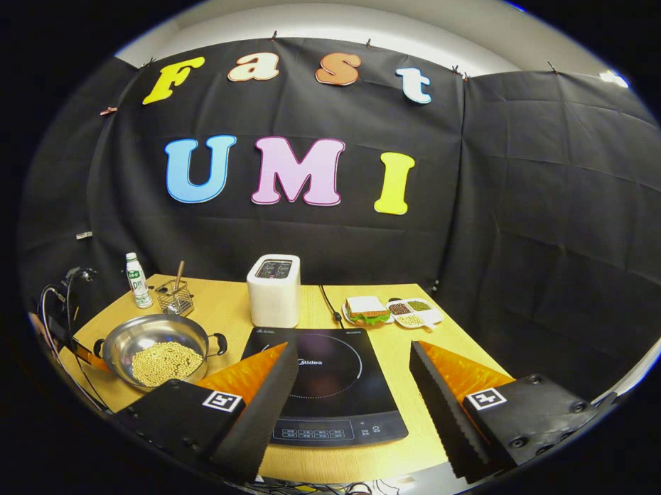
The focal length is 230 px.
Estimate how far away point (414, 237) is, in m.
1.070
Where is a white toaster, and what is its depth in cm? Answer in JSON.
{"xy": [274, 275], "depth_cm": 56.1}
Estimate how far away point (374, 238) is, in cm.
101.9
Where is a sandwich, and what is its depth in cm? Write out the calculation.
Location: (366, 309)
Edge pixels: (346, 310), (389, 310)
Span in the image = 389 - 346 = 43 px
Actual span: about 11.9 cm
Distance = focal length * actual span / span in the image = 230 * 11.9 / 43 = 63.7 cm
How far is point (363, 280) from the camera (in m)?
1.059
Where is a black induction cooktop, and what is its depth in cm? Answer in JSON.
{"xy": [340, 412], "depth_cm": 25.6}
